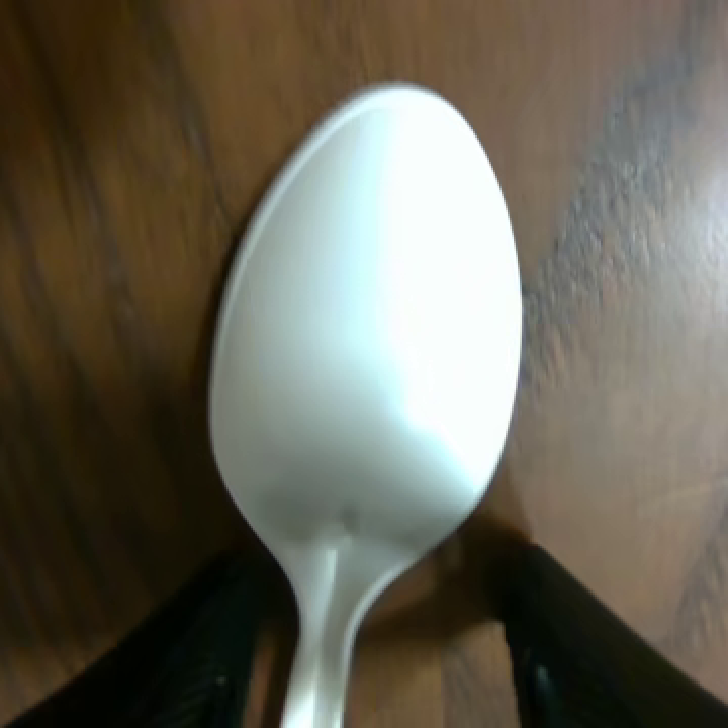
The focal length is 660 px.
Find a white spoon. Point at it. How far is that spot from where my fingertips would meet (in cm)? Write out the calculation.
Where the fingertips would meet: at (368, 602), depth: about 9.5 cm
White spoon: at (369, 316), depth: about 7.8 cm
Forward = object depth - fingertip depth = 7.8 - 9.5 = -1.7 cm
Right of the fingertips: about 0.0 cm
Down from the fingertips: about -4.0 cm
Total distance = sqrt(forward^2 + right^2 + down^2) = sqrt((-1.7)^2 + 0.0^2 + (-4.0)^2) = 4.3 cm
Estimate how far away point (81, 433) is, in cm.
8.8
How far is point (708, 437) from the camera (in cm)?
8.7
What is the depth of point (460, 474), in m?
0.083
